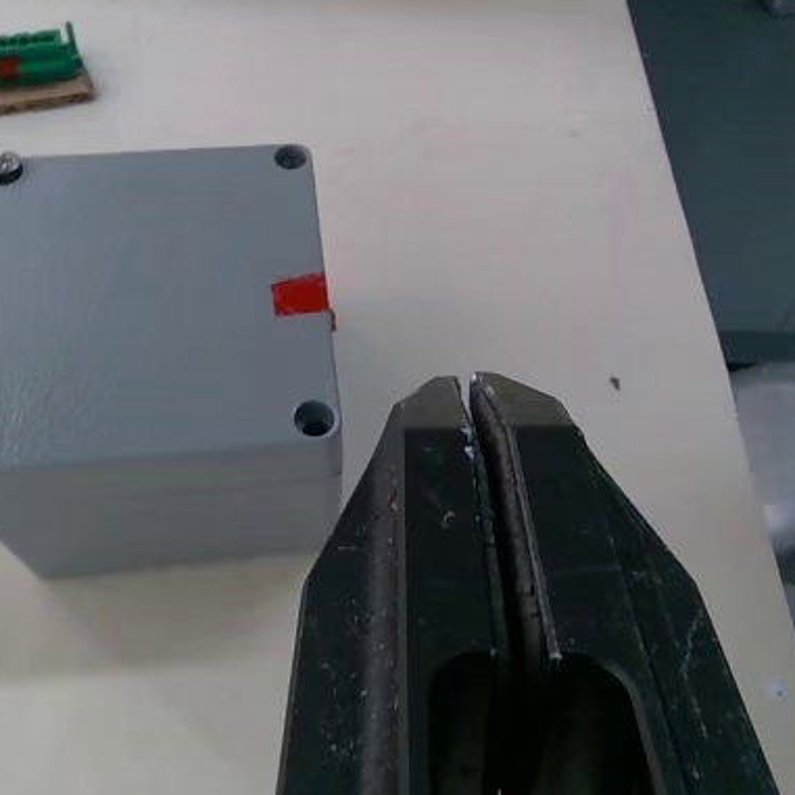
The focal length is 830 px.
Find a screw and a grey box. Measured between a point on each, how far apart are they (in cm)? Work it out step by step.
Screw: pixel (5, 165), depth ≈ 17.6 cm
Grey box: pixel (140, 412), depth ≈ 14.8 cm
Offset across the image ≈ 6.3 cm
Depth offset = 17.6 − 14.8 = 2.8 cm
Total distance = √(offset across the image² + depth offset²) = √(6.3² + 2.8²) = 6.9 cm
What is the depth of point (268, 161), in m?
0.184
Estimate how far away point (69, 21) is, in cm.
26.6
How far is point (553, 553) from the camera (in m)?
0.065
